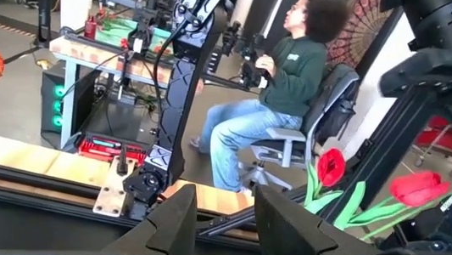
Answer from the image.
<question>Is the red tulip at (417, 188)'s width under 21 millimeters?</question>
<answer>No</answer>
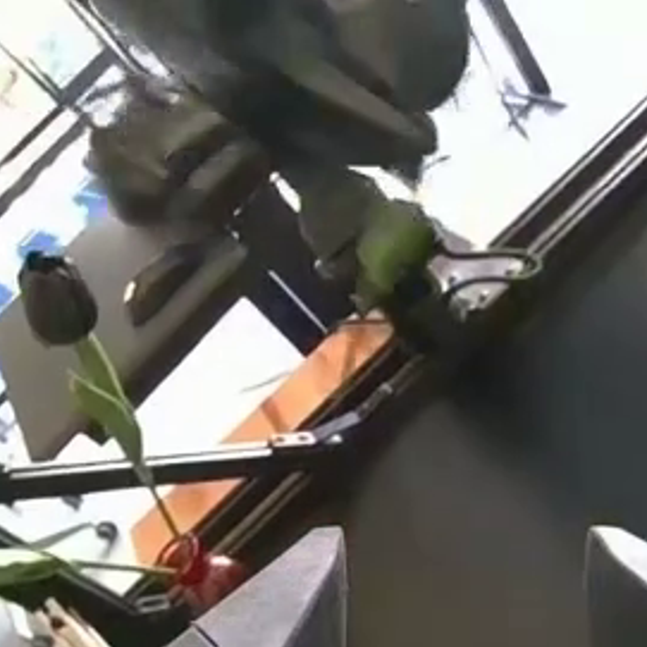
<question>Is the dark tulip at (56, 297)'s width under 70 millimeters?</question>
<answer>Yes</answer>
